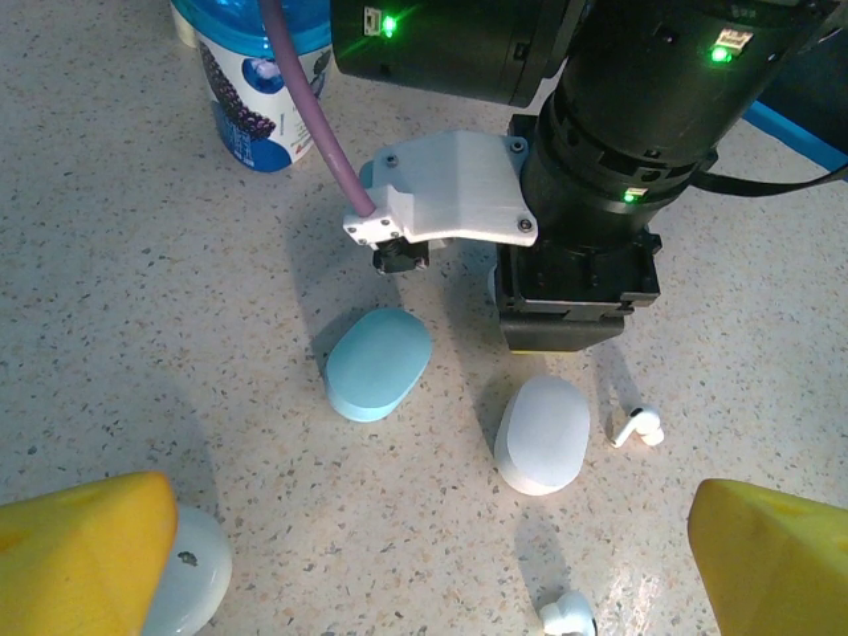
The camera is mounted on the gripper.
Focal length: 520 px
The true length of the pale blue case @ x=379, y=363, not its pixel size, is 5.9 centimeters.
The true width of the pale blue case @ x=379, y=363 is 4.1 centimeters.
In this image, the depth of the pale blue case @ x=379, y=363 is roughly 24.2 centimeters.
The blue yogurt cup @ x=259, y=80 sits 25.7 centimeters from the camera.
